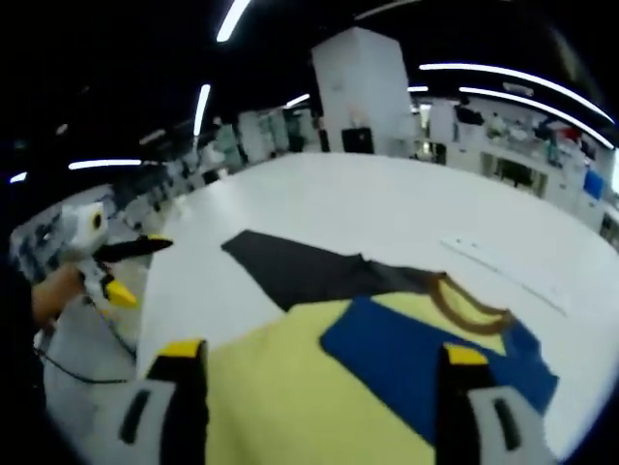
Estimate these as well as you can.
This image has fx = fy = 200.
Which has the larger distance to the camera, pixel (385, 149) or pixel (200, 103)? Pixel (200, 103)
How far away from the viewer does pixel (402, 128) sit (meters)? About 2.06 m
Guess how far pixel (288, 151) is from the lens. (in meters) About 5.56 m
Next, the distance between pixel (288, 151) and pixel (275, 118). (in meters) About 1.14 m
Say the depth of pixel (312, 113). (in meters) About 2.90 m
